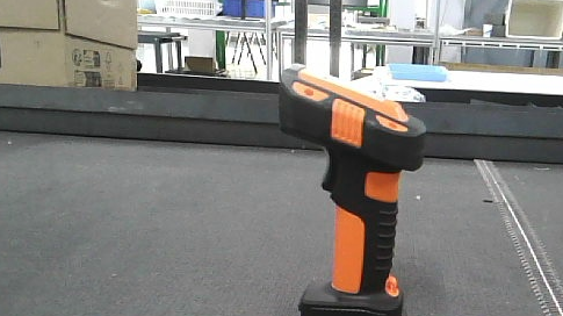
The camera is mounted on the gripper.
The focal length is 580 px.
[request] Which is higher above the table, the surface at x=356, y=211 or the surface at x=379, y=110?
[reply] the surface at x=379, y=110
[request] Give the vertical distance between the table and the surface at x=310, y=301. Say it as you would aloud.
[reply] two centimetres
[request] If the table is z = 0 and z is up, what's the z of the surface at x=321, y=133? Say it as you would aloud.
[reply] fifteen centimetres
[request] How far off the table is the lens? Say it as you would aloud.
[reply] twenty-three centimetres
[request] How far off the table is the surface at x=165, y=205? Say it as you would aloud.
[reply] zero centimetres
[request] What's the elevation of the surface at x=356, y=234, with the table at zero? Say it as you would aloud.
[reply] seven centimetres
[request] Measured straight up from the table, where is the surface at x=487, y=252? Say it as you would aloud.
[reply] zero centimetres
